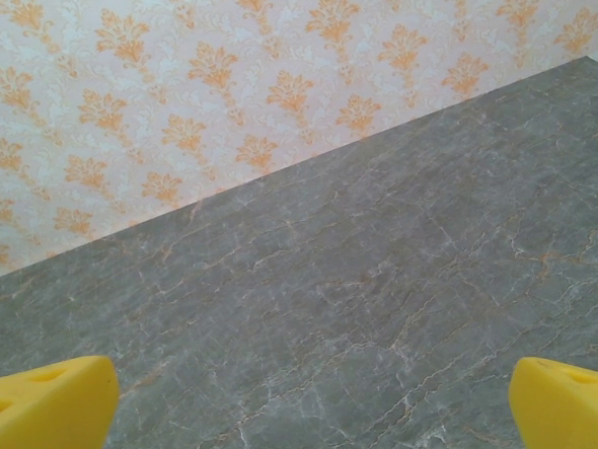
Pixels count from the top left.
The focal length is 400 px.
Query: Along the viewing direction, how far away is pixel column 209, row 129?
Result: 0.503 meters
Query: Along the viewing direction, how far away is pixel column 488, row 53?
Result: 0.478 meters
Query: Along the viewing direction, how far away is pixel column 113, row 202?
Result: 0.561 meters
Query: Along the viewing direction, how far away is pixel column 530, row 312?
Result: 0.310 meters
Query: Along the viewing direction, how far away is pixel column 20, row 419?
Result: 0.066 meters
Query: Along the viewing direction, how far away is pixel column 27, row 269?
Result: 0.598 meters
